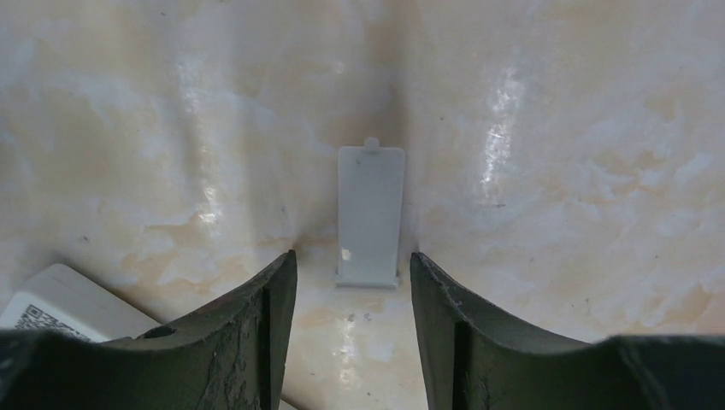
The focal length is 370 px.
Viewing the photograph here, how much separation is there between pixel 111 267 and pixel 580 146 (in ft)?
0.63

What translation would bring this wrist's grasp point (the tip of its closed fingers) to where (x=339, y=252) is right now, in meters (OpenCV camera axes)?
(-0.005, -0.002, 0.002)

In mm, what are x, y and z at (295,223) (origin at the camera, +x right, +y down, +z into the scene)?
(-26, 6, 146)

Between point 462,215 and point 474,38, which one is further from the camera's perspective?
point 462,215

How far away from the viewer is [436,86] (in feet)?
0.40

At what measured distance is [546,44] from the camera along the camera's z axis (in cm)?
11.6

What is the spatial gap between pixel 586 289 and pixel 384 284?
8.5cm

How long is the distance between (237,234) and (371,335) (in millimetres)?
75

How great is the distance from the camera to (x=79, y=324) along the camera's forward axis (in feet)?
0.47

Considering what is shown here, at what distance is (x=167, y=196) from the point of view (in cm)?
14.3

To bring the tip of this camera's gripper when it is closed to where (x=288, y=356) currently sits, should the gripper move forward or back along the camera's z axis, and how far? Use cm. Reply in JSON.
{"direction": "forward", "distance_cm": 2.7}

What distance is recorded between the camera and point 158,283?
160 millimetres

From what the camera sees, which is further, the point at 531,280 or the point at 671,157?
the point at 531,280

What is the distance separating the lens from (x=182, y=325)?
0.253ft

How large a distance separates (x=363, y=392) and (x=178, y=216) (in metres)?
0.12

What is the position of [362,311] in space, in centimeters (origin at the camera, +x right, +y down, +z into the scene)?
(0.0, 4.6, 16.3)

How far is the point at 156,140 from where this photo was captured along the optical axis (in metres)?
0.13

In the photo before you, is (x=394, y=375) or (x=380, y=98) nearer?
(x=380, y=98)

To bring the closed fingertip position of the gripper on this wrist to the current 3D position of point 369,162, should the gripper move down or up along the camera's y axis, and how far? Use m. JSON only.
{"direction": "up", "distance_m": 0.037}

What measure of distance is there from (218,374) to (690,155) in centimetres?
16.3

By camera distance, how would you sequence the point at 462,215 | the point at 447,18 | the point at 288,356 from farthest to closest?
the point at 288,356
the point at 462,215
the point at 447,18

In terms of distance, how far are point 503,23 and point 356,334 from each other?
13.6 cm

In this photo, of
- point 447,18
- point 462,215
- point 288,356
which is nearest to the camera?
point 447,18

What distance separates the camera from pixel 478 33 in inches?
4.55

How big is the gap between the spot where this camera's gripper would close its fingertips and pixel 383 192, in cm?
3.0

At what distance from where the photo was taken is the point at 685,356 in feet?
0.11

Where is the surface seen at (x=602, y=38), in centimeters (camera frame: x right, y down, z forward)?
(7.5, -5.3, 11.5)
